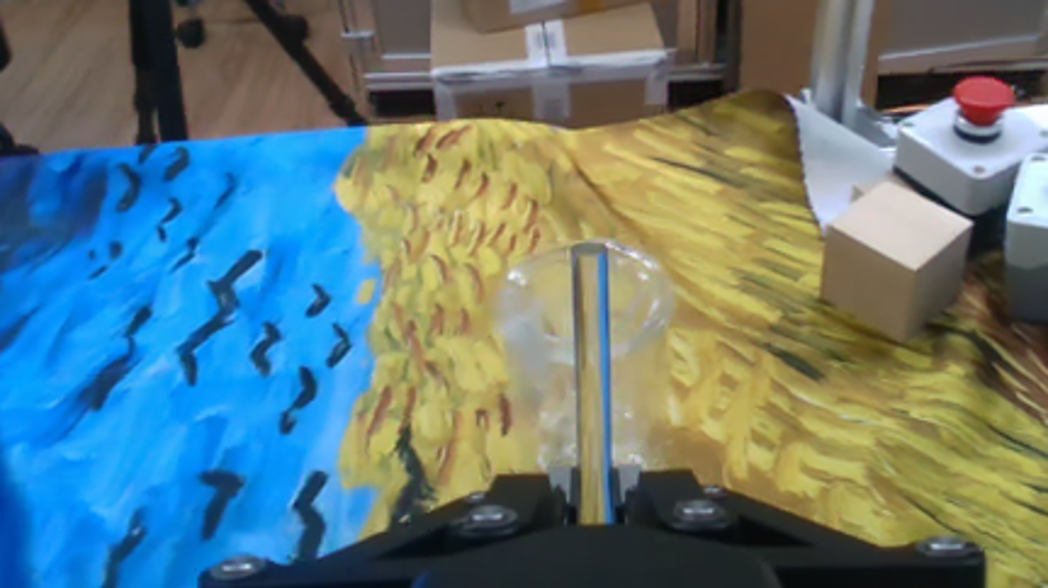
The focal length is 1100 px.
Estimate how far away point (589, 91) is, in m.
1.80
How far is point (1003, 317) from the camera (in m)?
0.65
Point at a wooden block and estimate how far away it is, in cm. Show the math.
Location: (893, 253)
Endpoints: (830, 229), (956, 292)
Size in the image = √((956 − 830)² + (292 − 229)²) = 141 px
True size ≈ 8.4 cm
Distance from the camera = focal length × true size ÷ size in the image = 1100 × 8.4 ÷ 141 = 65.5 cm
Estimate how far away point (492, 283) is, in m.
0.68
